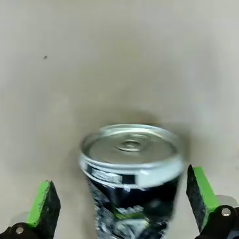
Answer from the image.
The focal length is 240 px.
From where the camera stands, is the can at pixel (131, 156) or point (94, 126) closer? The can at pixel (131, 156).
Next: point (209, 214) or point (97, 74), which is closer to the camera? Point (209, 214).
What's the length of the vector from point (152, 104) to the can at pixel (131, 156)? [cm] 3.9 cm.
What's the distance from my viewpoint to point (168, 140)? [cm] 13.6 cm.
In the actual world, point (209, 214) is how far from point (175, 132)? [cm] 6.1 cm.
